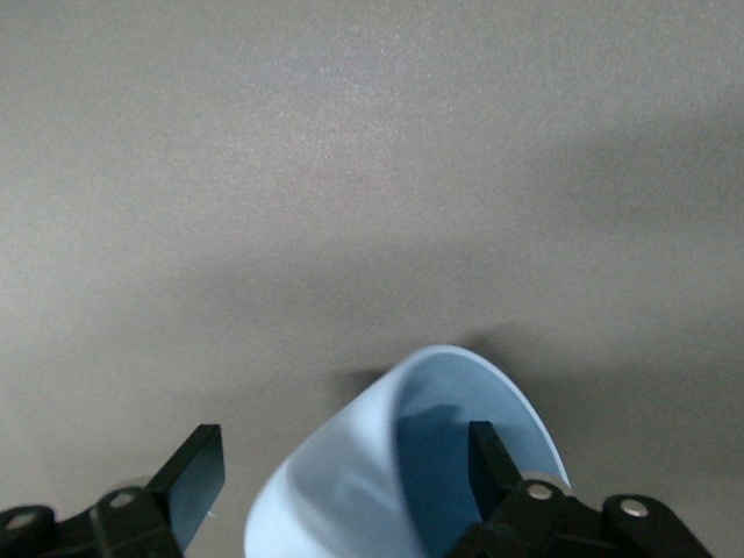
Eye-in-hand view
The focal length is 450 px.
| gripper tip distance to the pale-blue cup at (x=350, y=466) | 4.5 cm |
